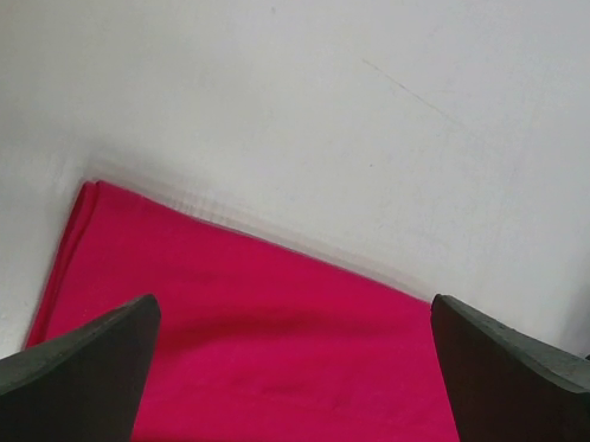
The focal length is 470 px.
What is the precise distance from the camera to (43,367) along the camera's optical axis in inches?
3.44

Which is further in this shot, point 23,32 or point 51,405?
point 23,32

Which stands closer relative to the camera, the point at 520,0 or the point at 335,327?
the point at 335,327

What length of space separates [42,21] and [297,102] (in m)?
0.130

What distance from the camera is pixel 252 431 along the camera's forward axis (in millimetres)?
279

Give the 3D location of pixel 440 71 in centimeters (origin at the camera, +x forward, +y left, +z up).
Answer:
(33.2, -9.9, 10.2)

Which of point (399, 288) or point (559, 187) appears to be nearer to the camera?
point (399, 288)

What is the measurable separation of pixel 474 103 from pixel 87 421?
33.8cm

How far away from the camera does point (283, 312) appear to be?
27.7cm

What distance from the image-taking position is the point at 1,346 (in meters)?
0.205

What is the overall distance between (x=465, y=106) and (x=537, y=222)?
15.1cm

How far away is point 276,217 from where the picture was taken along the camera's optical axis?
276mm

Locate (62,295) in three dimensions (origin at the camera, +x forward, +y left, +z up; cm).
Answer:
(21.5, 10.8, -3.5)

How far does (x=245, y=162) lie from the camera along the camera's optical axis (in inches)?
10.24

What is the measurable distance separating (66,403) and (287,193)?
0.198 metres

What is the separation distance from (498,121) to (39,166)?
0.323 metres

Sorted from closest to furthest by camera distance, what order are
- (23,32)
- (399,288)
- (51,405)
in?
1. (51,405)
2. (23,32)
3. (399,288)

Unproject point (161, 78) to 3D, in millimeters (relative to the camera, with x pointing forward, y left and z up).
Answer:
(230, 64, 67)

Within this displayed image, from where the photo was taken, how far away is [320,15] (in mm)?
273

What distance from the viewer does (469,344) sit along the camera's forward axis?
11.7cm

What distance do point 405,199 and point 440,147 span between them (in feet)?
0.157

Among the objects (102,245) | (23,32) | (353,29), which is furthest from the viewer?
(353,29)

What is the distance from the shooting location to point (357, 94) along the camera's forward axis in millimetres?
295
